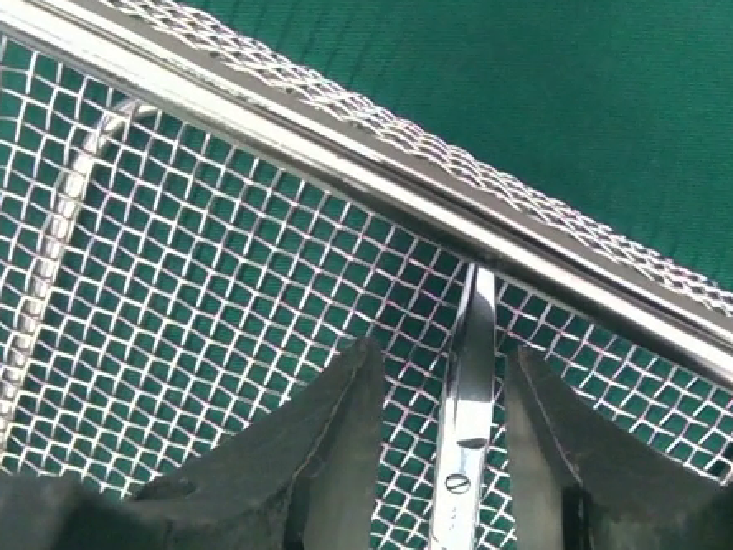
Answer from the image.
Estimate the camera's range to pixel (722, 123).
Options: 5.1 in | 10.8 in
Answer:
5.1 in
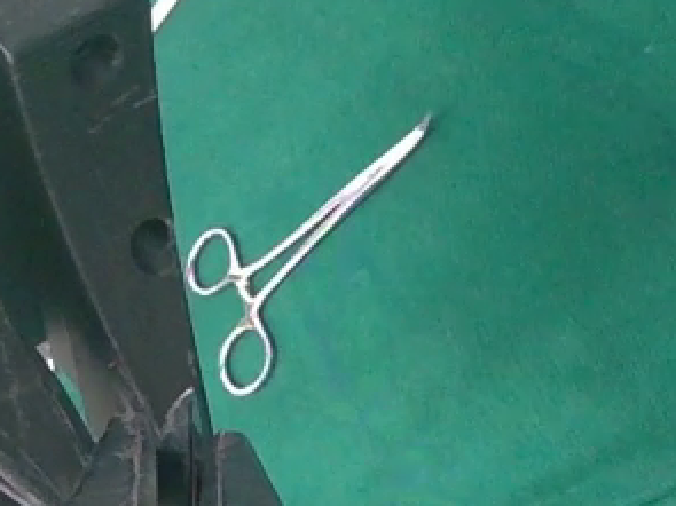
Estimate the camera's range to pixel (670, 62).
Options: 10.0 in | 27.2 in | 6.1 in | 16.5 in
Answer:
10.0 in
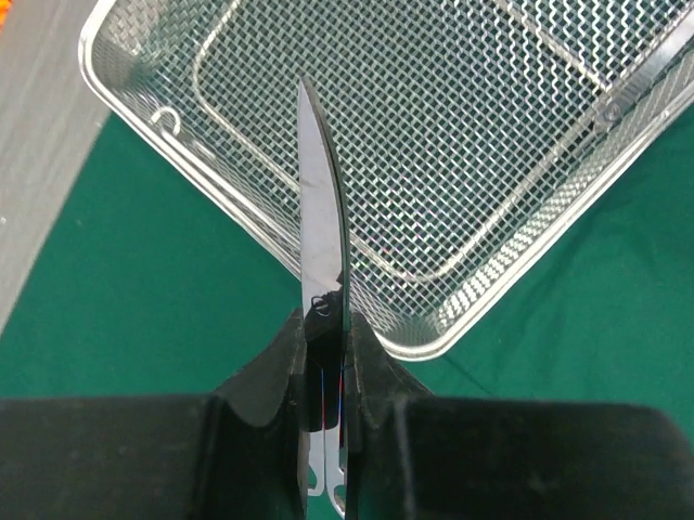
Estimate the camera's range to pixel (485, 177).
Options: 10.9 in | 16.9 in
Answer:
10.9 in
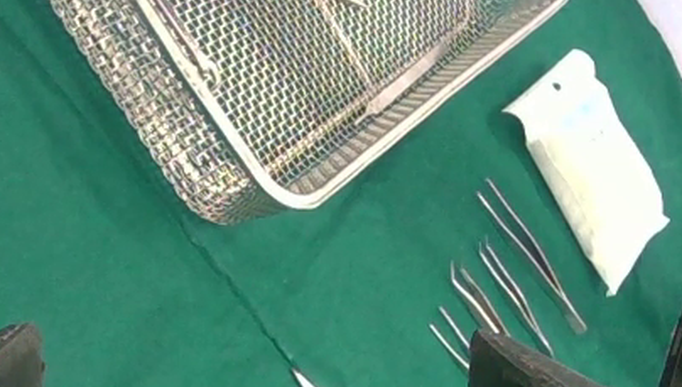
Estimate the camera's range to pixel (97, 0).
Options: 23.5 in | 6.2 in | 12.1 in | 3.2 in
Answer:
12.1 in
